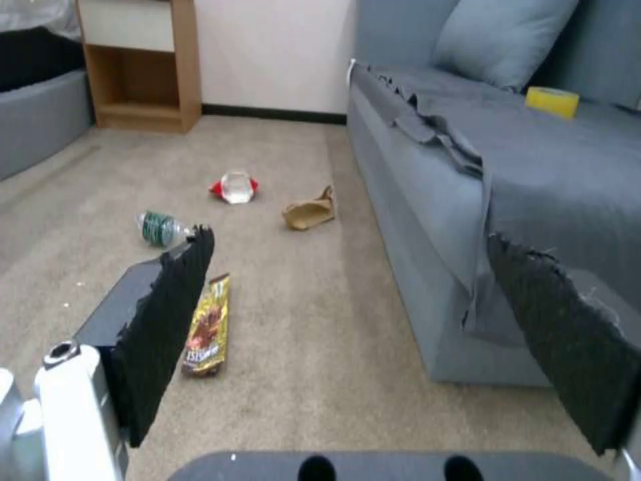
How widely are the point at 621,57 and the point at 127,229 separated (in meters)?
1.47

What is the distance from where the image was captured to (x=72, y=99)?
52.56 inches

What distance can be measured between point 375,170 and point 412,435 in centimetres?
64.3

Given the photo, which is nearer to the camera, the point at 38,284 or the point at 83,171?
the point at 38,284

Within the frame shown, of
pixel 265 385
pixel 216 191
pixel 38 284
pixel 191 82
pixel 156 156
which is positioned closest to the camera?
pixel 265 385

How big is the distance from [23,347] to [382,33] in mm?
1596

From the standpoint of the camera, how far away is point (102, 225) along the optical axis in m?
0.90

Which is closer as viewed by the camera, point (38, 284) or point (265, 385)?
point (265, 385)

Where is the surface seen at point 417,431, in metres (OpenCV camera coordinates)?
(0.161, 0.235, 0.534)

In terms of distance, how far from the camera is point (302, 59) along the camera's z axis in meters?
1.76

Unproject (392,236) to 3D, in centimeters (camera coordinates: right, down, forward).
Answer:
(18.6, -1.1, 84.1)

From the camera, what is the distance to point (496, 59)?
1084 millimetres

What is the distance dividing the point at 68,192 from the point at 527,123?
129.2cm

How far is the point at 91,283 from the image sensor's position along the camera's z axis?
2.368 feet

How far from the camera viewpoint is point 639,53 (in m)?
0.94

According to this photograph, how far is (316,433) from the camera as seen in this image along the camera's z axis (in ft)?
1.69

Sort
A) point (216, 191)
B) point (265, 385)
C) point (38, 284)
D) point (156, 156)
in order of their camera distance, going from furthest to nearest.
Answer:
point (156, 156) > point (216, 191) > point (38, 284) > point (265, 385)

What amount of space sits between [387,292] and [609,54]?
884 millimetres

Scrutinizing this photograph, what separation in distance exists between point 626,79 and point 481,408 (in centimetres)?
94.1

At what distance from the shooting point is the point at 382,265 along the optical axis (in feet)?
2.87

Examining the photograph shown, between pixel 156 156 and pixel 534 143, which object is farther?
pixel 156 156

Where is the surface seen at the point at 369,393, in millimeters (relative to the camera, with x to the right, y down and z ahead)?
(87, 203, 579)

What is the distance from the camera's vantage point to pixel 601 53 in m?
0.98
